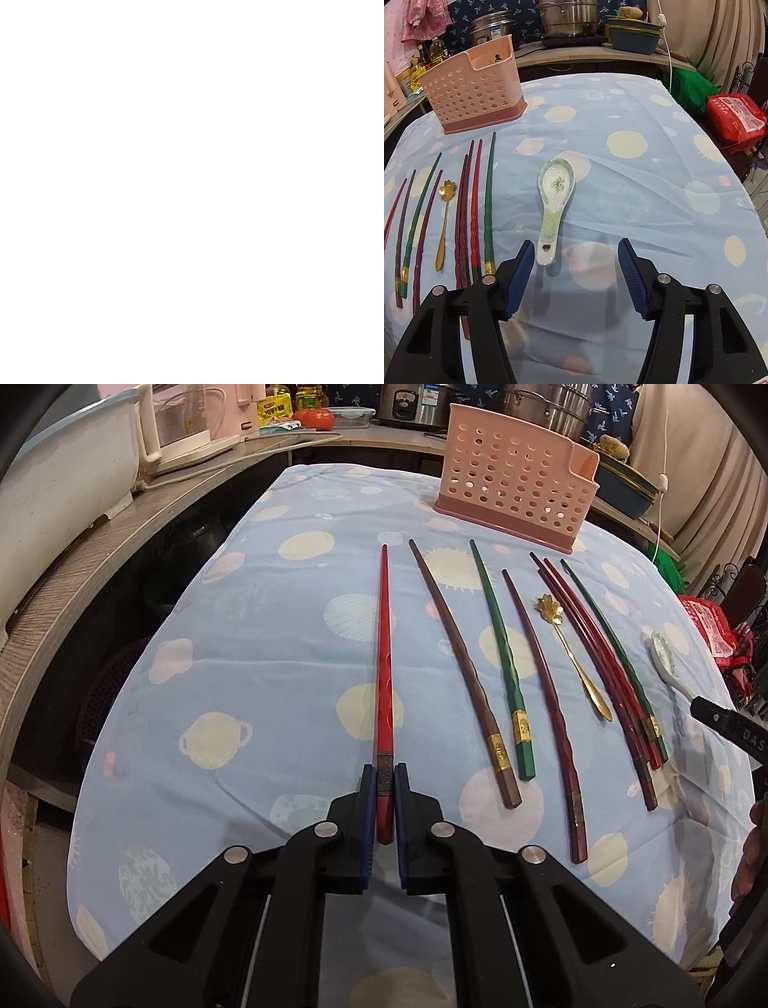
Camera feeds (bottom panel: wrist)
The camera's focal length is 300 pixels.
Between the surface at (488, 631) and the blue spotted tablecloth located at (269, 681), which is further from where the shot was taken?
surface at (488, 631)
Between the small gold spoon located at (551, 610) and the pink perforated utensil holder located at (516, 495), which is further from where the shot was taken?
pink perforated utensil holder
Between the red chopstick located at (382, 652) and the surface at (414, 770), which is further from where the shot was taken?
red chopstick located at (382, 652)
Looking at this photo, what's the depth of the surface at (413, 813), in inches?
4
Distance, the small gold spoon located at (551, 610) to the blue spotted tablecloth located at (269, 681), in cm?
22
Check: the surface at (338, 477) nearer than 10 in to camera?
no
